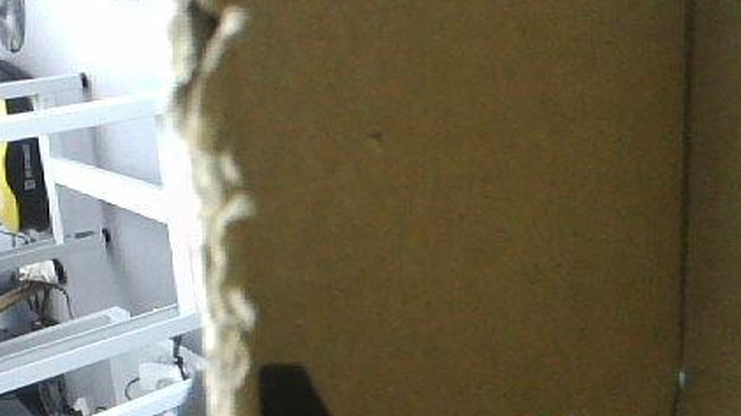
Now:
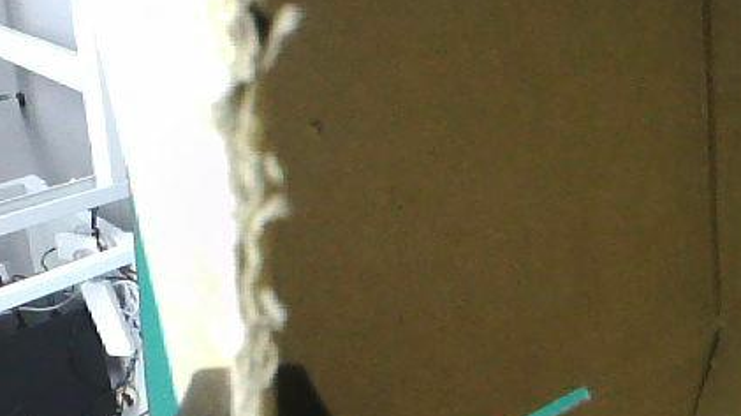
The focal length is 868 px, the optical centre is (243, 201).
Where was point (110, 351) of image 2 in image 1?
out of view
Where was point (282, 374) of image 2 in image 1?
on the gripper
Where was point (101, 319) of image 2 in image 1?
out of view
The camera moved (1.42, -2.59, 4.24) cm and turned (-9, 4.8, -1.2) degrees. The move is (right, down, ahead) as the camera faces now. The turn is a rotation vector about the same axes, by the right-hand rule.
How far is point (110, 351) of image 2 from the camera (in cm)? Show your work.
Same point in image 1: out of view, so can't triangulate
Depth by eye ≈ 229.5 cm
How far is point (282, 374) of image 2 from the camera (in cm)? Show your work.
Same point in image 1: it moves with the camera, so can't triangulate
Depth by eye ≈ 11.1 cm
